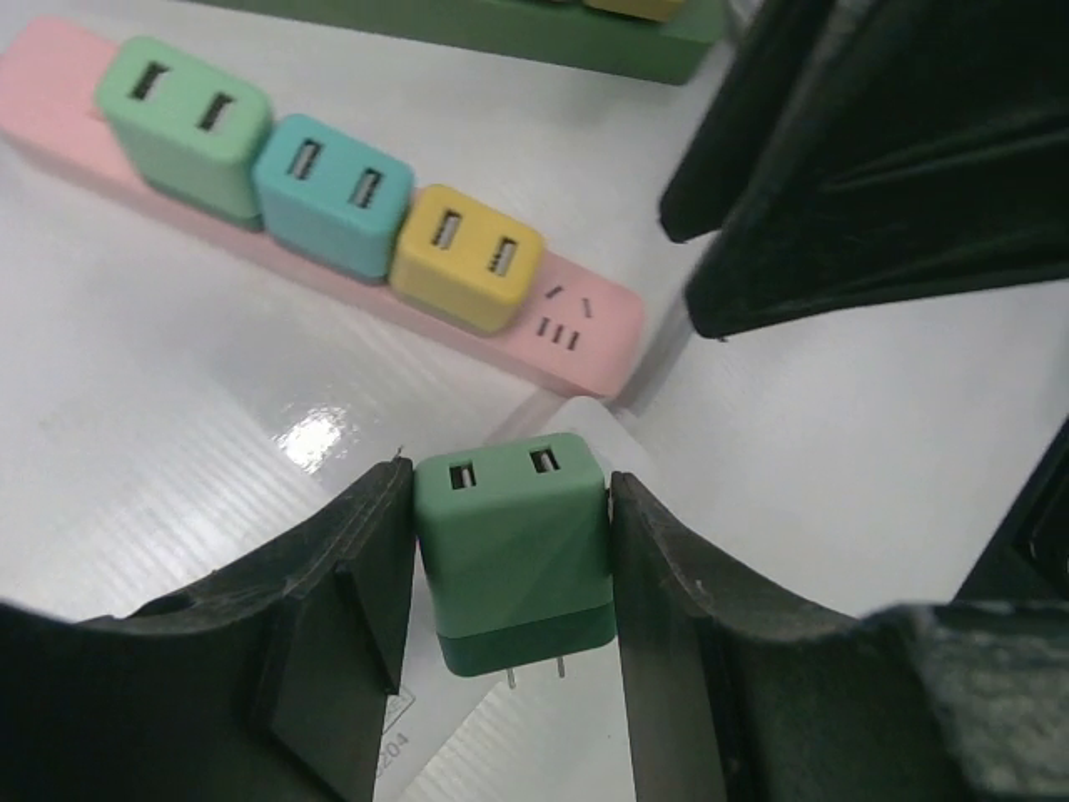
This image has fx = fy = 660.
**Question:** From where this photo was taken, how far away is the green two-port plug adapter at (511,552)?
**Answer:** 13.3 cm

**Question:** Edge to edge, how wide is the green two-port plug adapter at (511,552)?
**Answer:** 3.8 cm

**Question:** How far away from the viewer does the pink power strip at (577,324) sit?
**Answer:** 24.3 cm

